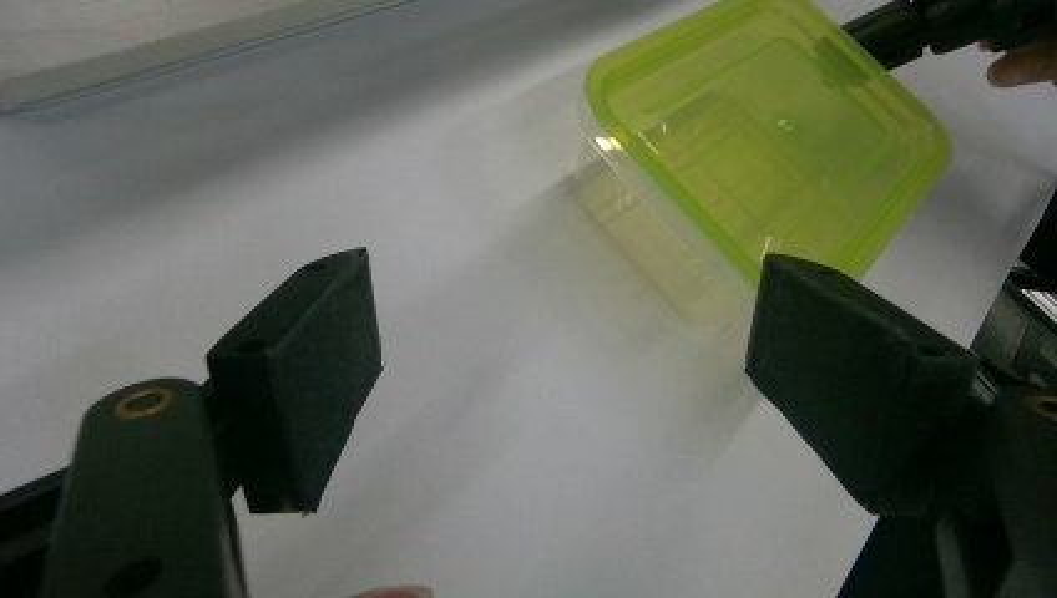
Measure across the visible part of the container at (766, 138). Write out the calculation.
True span ≈ 11.4 cm
Opposite edges: (624, 45), (866, 268)
Apparent span = sqrt((866 - 624)^2 + (268 - 45)^2) = 329 px
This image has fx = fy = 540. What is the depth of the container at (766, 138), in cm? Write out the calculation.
Depth = focal length * true span / apparent span = 540 * 11.4 / 329 = 18.7 cm
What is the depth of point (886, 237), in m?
0.195
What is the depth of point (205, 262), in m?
0.160
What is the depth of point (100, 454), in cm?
6.1
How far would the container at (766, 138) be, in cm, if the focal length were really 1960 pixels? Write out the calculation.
Depth = focal length * true span / apparent span = 1960 * 11.4 / 329 = 67.9 cm
